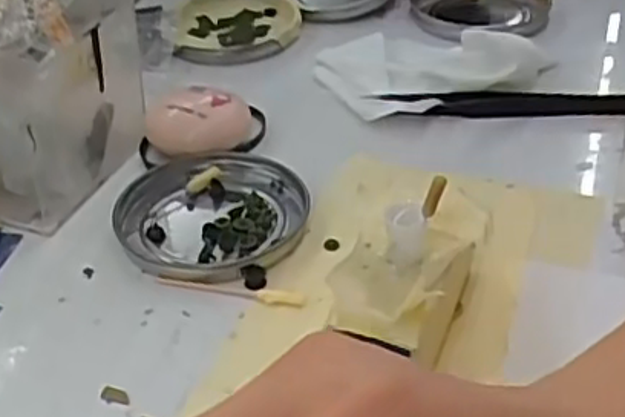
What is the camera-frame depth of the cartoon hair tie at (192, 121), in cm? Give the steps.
Edge pixels: (144, 127), (251, 115)
True span across the line of sight ≈ 5.0 cm
Span in pixels = √((251 - 144)² + (127 - 115)²) = 108 px
Focal length ≈ 900 px
Depth = focal length · true span / span in pixels = 900 · 5.0 / 108 = 41.7 cm
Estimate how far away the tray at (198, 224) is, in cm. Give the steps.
Edge pixels: (111, 214), (310, 214)
True span across the line of sight ≈ 8.2 cm
Span in pixels = 310 - 111 = 199 px
Depth = focal length · true span / span in pixels = 900 · 8.2 / 199 = 37.1 cm
